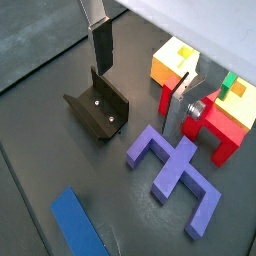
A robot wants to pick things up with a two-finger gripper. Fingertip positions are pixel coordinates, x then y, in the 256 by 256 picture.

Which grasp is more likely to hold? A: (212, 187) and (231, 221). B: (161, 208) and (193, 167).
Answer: B

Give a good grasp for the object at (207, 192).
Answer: [[184, 195], [221, 204]]

